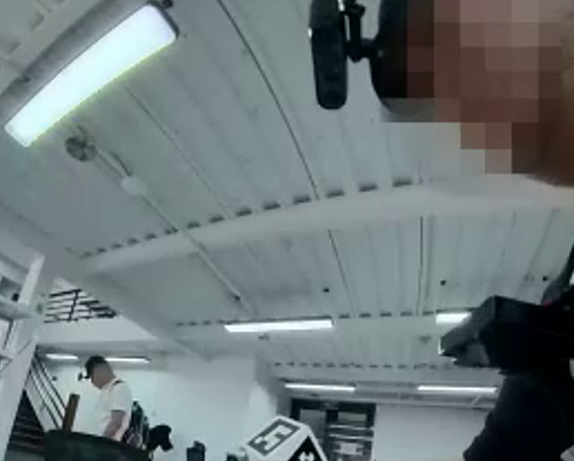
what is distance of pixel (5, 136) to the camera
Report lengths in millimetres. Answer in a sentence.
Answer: In camera coordinates, pixel (5, 136) has a depth of 1994 millimetres.
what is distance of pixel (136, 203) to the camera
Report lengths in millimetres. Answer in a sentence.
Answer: In camera coordinates, pixel (136, 203) has a depth of 2731 millimetres.
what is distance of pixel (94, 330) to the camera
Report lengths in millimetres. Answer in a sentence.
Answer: In camera coordinates, pixel (94, 330) has a depth of 5043 millimetres.
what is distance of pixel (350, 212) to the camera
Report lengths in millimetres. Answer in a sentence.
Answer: In camera coordinates, pixel (350, 212) has a depth of 2619 millimetres.
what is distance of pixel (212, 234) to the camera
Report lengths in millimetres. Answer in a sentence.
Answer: In camera coordinates, pixel (212, 234) has a depth of 2880 millimetres.
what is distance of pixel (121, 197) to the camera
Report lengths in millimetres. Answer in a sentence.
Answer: In camera coordinates, pixel (121, 197) has a depth of 2660 millimetres.
